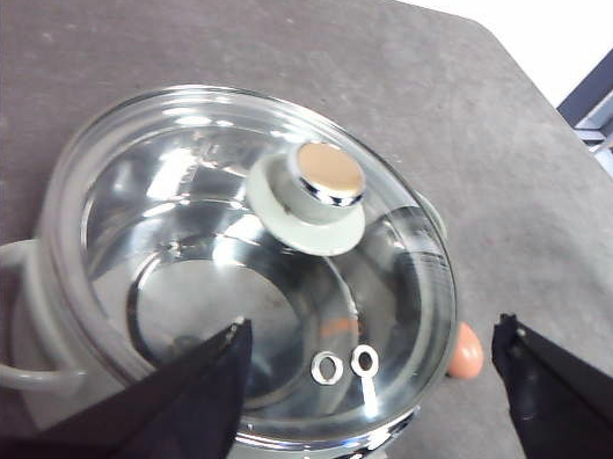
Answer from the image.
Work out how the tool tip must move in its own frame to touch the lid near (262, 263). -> 3.5 inches to the left, 3.9 inches down and 10.2 inches forward
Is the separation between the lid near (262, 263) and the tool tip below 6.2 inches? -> No
